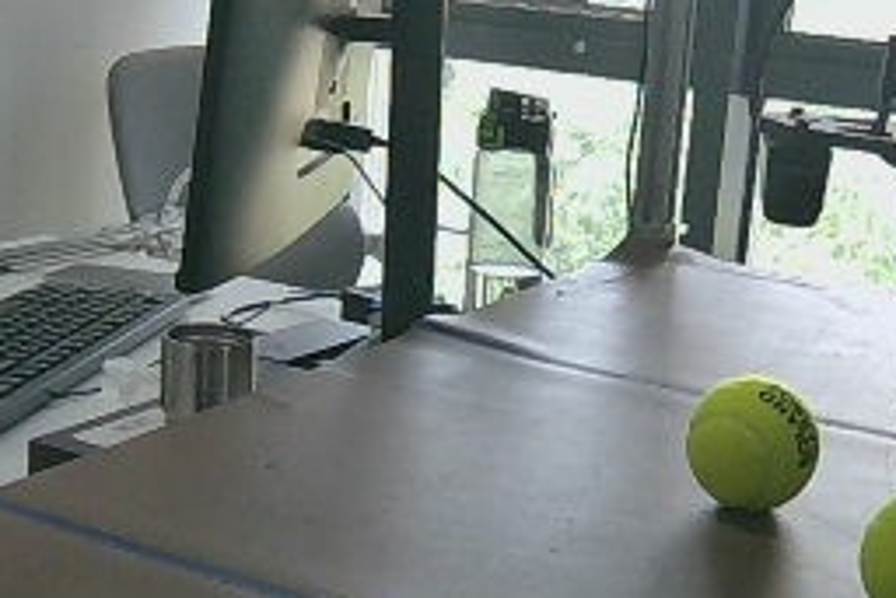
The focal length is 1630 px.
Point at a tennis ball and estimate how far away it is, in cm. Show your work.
Pixel: (754, 442)
Edges: (752, 375), (752, 508)
Size in the image = 508 − 375 = 133 px
Physical size ≈ 6.6 cm
Depth = focal length × physical size ÷ size in the image = 1630 × 6.6 ÷ 133 = 80.9 cm
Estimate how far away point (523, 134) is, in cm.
139.7
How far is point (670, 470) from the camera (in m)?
0.880
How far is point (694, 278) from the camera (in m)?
1.368
